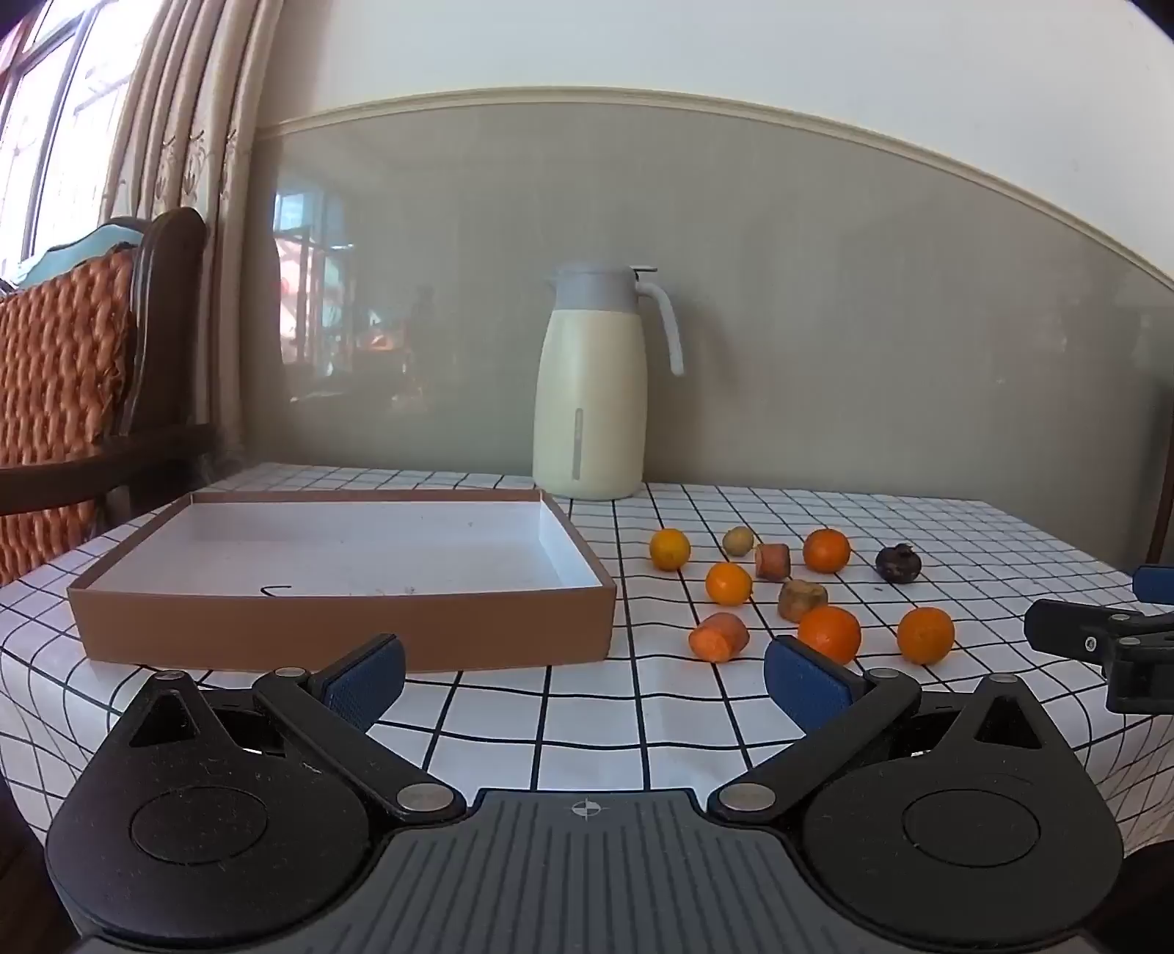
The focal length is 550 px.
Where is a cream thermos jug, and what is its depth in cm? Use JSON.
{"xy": [593, 369], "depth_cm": 60.0}
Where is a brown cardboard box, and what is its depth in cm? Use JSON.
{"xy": [478, 577], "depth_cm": 40.8}
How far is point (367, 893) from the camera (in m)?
0.04
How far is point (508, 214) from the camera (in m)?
0.69
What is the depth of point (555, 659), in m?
0.30
